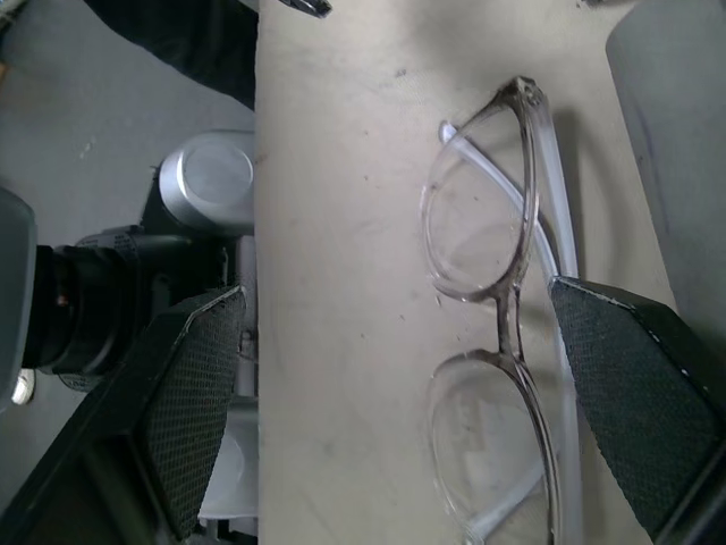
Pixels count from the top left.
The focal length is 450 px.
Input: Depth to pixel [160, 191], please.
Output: Depth: 37.8 centimetres.
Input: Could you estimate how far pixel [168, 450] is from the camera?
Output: It's roughly 6.3 centimetres from the lens.
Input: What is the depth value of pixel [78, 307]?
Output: About 26.1 centimetres from the camera.
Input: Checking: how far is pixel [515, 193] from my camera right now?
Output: That's 12.5 centimetres.
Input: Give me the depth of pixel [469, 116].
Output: Roughly 13.8 centimetres from the viewpoint.
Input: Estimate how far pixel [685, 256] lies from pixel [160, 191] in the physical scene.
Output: Somewhere around 37.6 centimetres.
